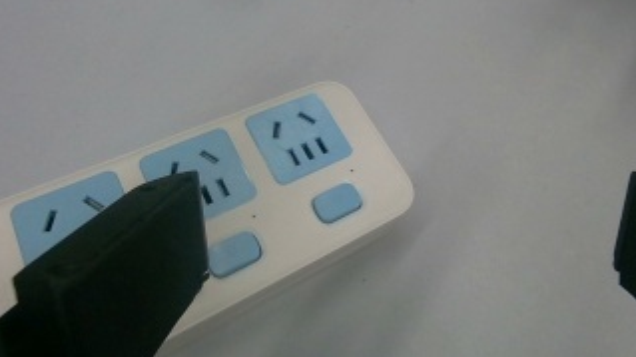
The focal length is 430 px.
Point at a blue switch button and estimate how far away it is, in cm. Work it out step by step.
Location: (337, 202)
Opposite edges: (318, 212), (357, 193)
Apparent span = √((357 − 318)² + (212 − 193)²) = 43 px
Physical span ≈ 1.7 cm
Distance from the camera = focal length × physical span / apparent span = 430 × 1.7 / 43 = 17.0 cm
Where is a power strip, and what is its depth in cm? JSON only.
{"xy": [308, 190], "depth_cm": 16.9}
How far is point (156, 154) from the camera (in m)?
0.164
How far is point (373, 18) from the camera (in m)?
0.260
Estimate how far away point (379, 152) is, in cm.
18.3
